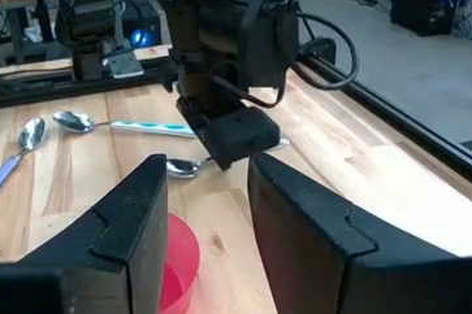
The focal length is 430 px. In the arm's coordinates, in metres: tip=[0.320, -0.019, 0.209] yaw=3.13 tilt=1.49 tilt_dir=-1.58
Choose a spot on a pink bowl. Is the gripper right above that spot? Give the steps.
Pink bowl: pixel (181, 256)
Going straight down, the gripper lands: below the picture
Gap right in the picture: about -0.027 m
Gap up in the picture: about 0.176 m
Picture right, in the arm's axes = (cos(yaw), sin(yaw)) = (cos(3.13), sin(3.13)) = (-1.000, 0.012)
Picture up, in the arm's axes = (-sin(yaw), cos(yaw)) = (-0.012, -1.000)
Move = gap right * picture right + gap up * picture up = -0.027 * (-1.000, 0.012) + 0.176 * (-0.012, -1.000) = (0.025, -0.176) m
Goal = tip + move = (0.320, -0.019) + (0.025, -0.176) = (0.345, -0.195) m
Distance to move = sqrt(0.025^2 + (-0.176)^2) = 0.178 m
Lined up (within 0.02 m)? 0.178 >= 0.02, so no
